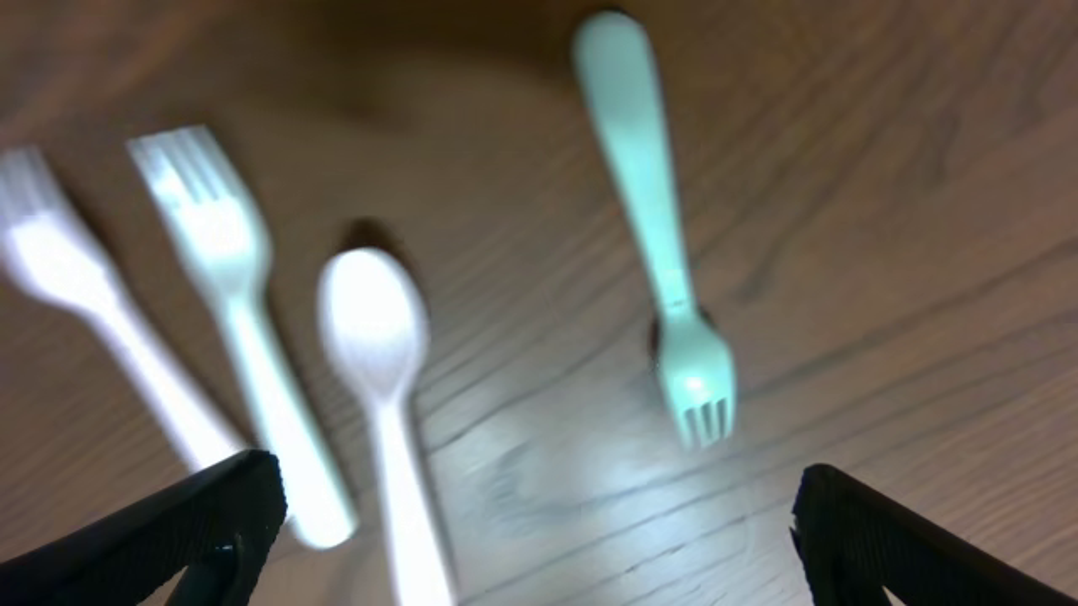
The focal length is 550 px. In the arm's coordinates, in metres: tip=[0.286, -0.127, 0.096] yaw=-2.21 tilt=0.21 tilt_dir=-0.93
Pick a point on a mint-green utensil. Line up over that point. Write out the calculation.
Mint-green utensil: pixel (615, 59)
Going straight down, the gripper lands at: (517, 331)
Offset right in the picture ≈ 0.031 m
Offset up in the picture ≈ 0.092 m
Picture right, in the arm's axes = (cos(yaw), sin(yaw)) = (cos(-2.21), sin(-2.21)) = (-0.597, -0.803)
Picture up, in the arm's axes = (-sin(yaw), cos(yaw)) = (0.803, -0.597)
Move = offset right * picture right + offset up * picture up = 0.031 * (-0.597, -0.803) + 0.092 * (0.803, -0.597) = (0.055, -0.080) m
Goal = tip + move = (0.286, -0.127) + (0.055, -0.080) = (0.341, -0.207) m
Length of the move = sqrt(0.055^2 + (-0.080)^2) = 0.097 m
Lined up already (within 0.02 m)? 0.097 >= 0.02, so no
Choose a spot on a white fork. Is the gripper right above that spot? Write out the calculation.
White fork: pixel (204, 201)
Going straight down, the gripper lands at: (517, 331)
Offset right in the picture ≈ -0.105 m
Offset up in the picture ≈ 0.047 m
Picture right, in the arm's axes = (cos(yaw), sin(yaw)) = (cos(-2.21), sin(-2.21)) = (-0.597, -0.803)
Picture up, in the arm's axes = (-sin(yaw), cos(yaw)) = (0.803, -0.597)
Move = offset right * picture right + offset up * picture up = -0.105 * (-0.597, -0.803) + 0.047 * (0.803, -0.597) = (0.100, 0.056) m
Goal = tip + move = (0.286, -0.127) + (0.100, 0.056) = (0.386, -0.071) m
Length of the move = sqrt(0.100^2 + 0.056^2) = 0.115 m
Lined up (within 0.02 m)? 0.115 >= 0.02, so no
